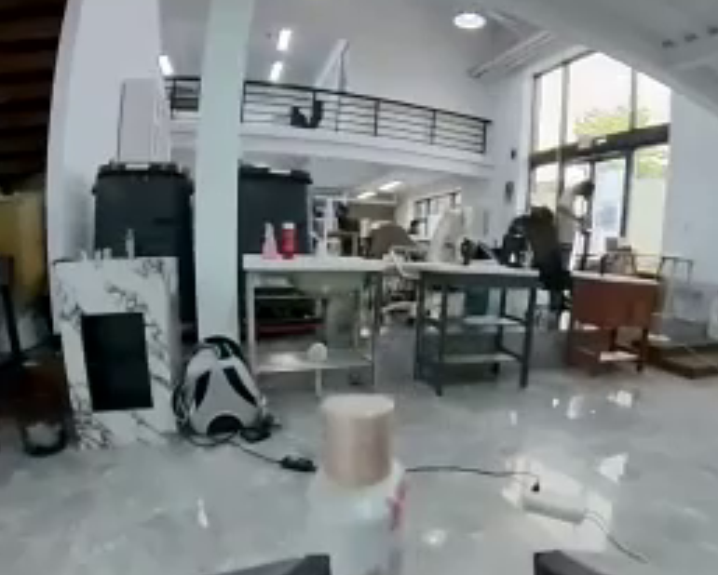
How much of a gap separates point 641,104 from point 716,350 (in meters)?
3.668

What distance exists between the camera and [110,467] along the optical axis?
1573mm

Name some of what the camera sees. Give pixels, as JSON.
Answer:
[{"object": "bottle", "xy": [361, 573]}]

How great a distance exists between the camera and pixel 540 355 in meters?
3.093

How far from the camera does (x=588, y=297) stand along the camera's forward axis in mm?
2940

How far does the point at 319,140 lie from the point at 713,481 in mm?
7428

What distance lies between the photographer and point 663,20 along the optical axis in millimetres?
2605

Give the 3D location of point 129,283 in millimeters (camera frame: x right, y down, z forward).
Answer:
(-955, -37, 1718)

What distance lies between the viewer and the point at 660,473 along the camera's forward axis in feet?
4.543

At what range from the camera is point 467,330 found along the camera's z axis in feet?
8.915

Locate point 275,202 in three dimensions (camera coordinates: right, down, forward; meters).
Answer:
(-0.496, -0.505, 2.534)

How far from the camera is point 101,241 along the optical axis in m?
2.311

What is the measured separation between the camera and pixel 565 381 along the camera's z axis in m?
2.675

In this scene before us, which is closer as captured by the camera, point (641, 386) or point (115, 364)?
point (115, 364)

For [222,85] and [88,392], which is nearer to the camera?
[88,392]

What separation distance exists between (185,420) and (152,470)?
0.309 metres

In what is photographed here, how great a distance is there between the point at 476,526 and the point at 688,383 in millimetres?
2546

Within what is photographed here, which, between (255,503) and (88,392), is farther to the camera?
(88,392)
